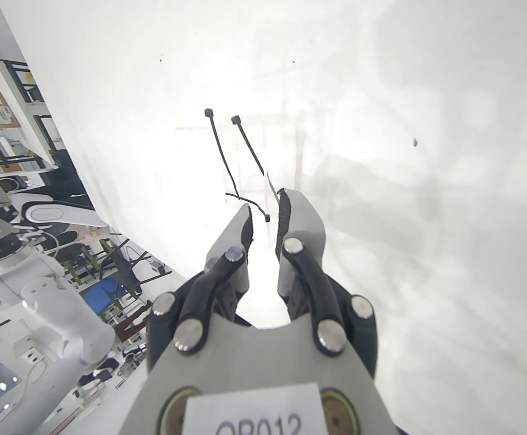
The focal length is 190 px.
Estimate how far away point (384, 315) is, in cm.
15.8
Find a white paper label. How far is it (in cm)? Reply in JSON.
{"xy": [291, 410], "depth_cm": 4.6}
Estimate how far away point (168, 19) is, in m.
0.164
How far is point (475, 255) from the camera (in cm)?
10.8
